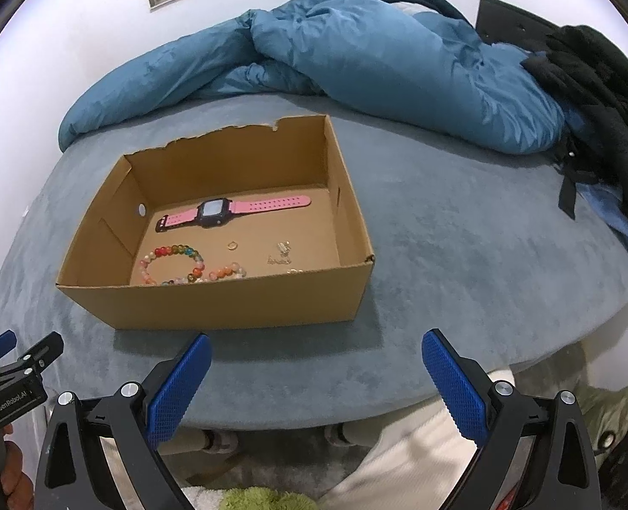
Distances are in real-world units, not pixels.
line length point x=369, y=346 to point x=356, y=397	5.3 cm
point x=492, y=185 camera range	37.5 cm
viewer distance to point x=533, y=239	31.1 cm
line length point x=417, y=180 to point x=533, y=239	22.2 cm
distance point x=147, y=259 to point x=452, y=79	54.7 cm
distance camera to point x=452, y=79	32.0 cm
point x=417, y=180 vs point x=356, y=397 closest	Point x=356, y=397
